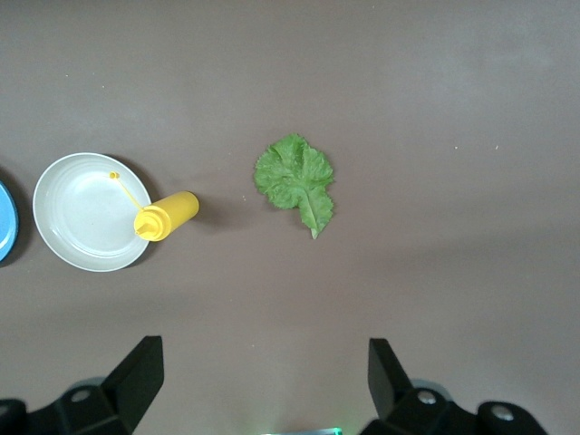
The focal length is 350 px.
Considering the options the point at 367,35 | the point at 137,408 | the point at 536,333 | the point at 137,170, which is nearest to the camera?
the point at 137,408

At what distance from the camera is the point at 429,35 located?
0.527 metres

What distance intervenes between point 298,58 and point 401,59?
15.7 cm

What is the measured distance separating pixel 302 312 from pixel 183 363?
24.7 cm

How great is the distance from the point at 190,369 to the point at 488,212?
1.966ft

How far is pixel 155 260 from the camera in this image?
2.007ft

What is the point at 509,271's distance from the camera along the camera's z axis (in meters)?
0.602

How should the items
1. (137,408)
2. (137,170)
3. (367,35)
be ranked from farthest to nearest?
(137,170)
(367,35)
(137,408)

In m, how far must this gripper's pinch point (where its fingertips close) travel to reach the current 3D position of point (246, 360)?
0.530

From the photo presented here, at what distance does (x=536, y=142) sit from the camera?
0.556m

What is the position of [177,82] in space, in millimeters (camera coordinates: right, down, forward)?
(-181, -215, 549)

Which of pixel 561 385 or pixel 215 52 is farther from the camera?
pixel 561 385

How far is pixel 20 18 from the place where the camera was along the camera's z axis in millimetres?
534

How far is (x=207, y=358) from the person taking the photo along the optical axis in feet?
2.133

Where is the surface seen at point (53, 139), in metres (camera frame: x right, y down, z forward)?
(-0.394, -0.132, 0.572)

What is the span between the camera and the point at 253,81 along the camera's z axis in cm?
54.6

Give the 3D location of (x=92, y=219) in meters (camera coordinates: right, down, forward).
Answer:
(-0.340, 0.001, 0.593)

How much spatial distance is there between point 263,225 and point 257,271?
0.083 m

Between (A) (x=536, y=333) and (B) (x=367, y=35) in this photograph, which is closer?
(B) (x=367, y=35)

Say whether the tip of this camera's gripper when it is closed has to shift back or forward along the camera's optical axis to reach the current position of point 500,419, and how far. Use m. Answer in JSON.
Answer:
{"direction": "back", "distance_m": 0.071}

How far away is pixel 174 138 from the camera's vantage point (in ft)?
1.861

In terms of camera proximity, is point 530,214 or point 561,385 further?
point 561,385

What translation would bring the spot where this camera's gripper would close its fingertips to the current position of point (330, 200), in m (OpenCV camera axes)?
(0.073, -0.089, 0.410)

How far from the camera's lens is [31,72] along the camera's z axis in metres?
0.550

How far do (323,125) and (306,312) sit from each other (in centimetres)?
32.3

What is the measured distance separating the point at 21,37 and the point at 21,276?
0.400m

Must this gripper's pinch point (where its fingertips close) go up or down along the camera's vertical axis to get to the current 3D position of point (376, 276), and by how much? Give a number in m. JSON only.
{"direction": "down", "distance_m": 0.041}
